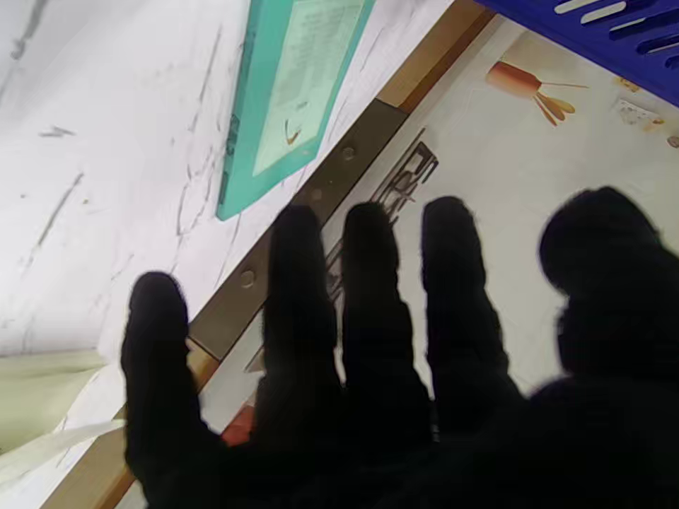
Operator: camera to the teal book @ (x=288, y=92) distance pls
[metres] Digits only.
Robot: 0.297
Operator: Next: the spot at pixel (x=404, y=198) or the spot at pixel (x=236, y=42), which is closer to the camera?
Robot: spot at pixel (x=236, y=42)
Operator: In this photo, does the spot at pixel (x=600, y=283) lie less than 0.04 meters from the point the shot was taken from? Reply YES or NO.
Robot: NO.
Operator: From this vantage point, how far off is the spot at pixel (x=163, y=93) in metres? Digits only.
Robot: 0.187
Operator: How far is the spot at pixel (x=291, y=40) from me, looking through this camera in metres? Digits only.
Robot: 0.252
Operator: Looking at this photo, is the spot at pixel (x=16, y=439) or the spot at pixel (x=234, y=232) farther from where the picture was taken?
Robot: spot at pixel (x=234, y=232)
